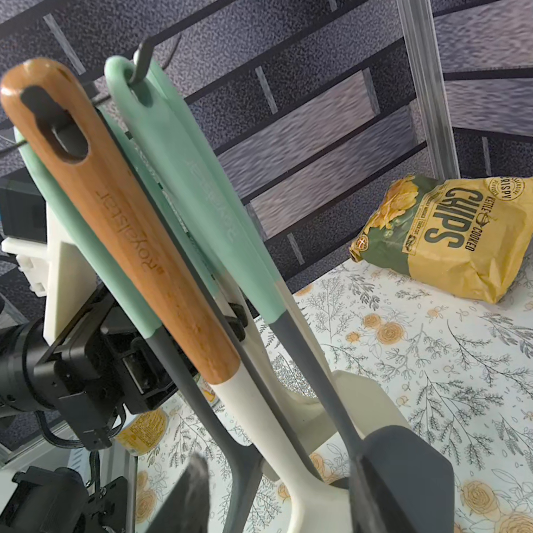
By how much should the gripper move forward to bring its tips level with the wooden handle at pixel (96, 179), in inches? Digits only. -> 2.0
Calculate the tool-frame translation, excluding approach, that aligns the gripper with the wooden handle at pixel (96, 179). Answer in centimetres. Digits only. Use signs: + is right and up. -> -5.6, 6.0
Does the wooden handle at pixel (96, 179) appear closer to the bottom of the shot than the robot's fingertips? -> no
